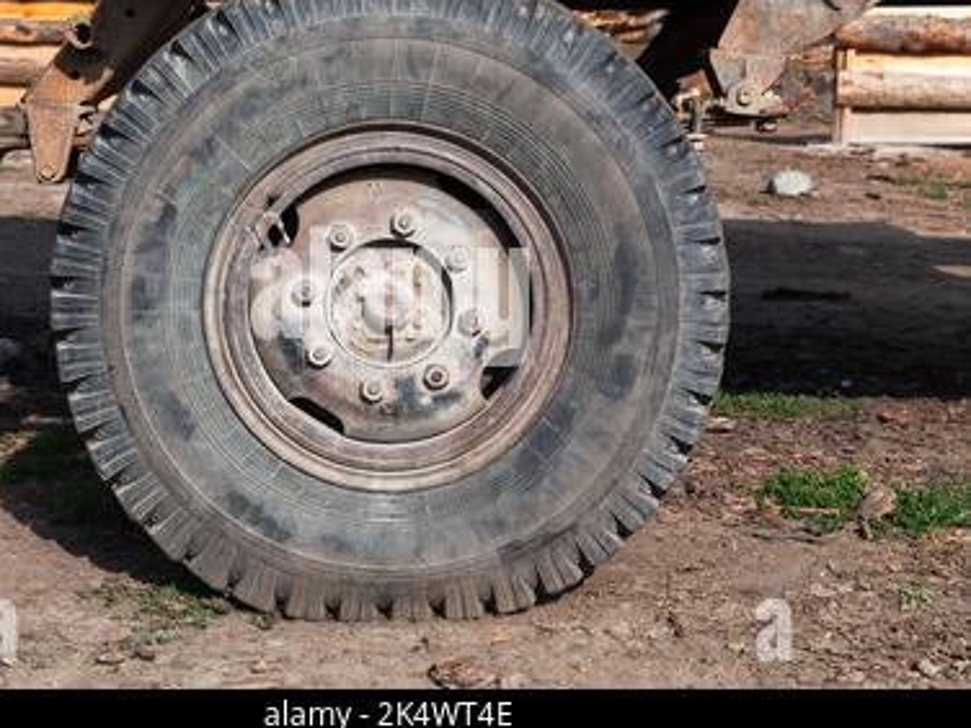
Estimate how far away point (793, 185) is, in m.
12.422
